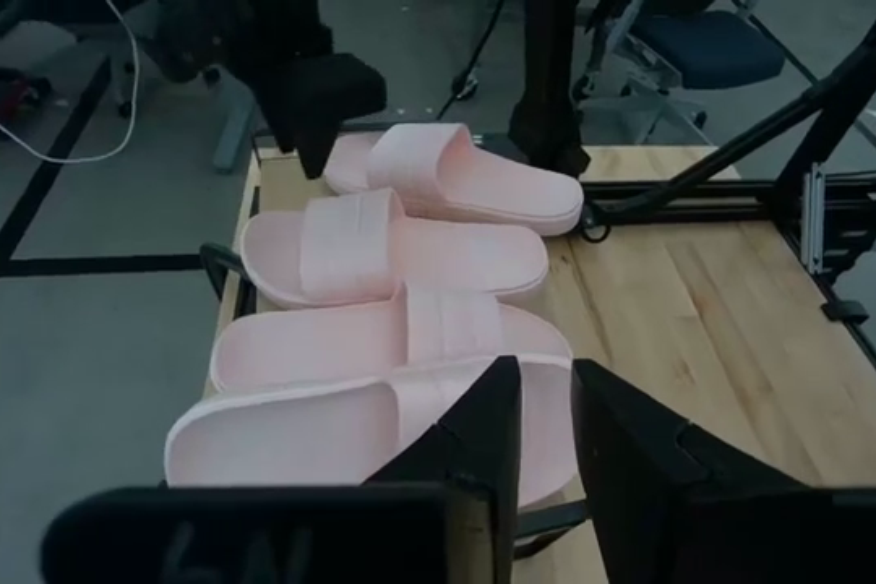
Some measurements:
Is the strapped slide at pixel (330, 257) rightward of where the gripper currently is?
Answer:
Nope.
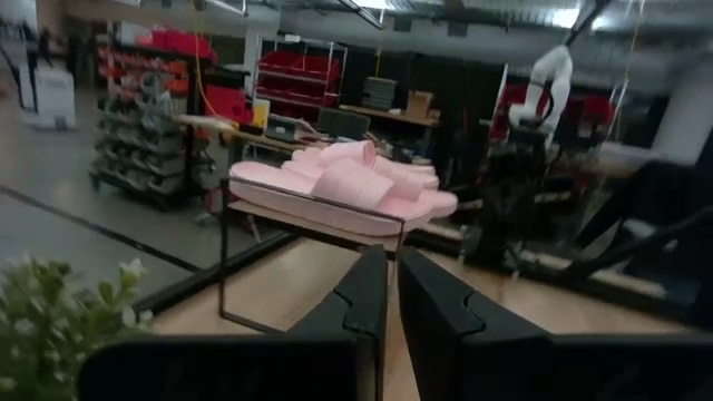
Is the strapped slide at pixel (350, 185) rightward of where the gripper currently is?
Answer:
Nope.
